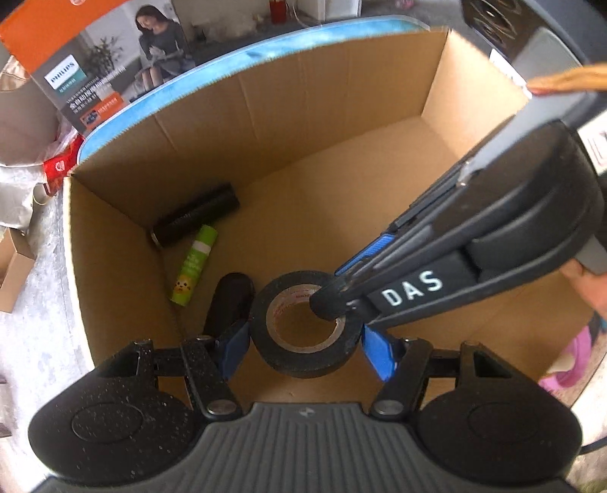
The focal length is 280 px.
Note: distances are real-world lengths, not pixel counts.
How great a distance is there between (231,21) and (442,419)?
64.04 inches

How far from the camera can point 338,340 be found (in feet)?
0.462

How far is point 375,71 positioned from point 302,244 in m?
0.163

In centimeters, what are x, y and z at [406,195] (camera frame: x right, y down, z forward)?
(9.0, -5.7, 23.7)

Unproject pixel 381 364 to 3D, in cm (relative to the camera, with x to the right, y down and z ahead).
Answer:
(3.3, 4.5, 11.3)

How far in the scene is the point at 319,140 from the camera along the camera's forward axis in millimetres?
245

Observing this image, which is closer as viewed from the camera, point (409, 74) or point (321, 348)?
point (321, 348)

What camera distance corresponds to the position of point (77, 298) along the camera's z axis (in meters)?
0.100

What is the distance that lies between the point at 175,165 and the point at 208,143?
0.101 ft

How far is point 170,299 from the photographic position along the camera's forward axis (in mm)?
207

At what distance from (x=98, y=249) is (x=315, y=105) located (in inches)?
7.54

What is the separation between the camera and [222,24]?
3.334ft

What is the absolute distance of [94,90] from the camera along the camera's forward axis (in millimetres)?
560

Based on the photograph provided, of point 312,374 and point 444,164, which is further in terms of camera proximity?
point 444,164

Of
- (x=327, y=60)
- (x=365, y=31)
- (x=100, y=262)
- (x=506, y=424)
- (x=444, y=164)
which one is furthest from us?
(x=365, y=31)

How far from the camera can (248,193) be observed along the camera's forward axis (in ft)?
0.796

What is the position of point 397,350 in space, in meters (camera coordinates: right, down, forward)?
(0.036, 0.036, 0.102)

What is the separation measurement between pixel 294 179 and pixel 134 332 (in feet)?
0.588

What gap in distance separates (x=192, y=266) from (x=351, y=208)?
138mm

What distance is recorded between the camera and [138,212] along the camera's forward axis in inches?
7.97

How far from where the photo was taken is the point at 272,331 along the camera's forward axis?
5.81 inches

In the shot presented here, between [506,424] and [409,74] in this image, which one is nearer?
[506,424]

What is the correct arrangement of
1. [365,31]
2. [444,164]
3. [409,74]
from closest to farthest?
[409,74]
[444,164]
[365,31]
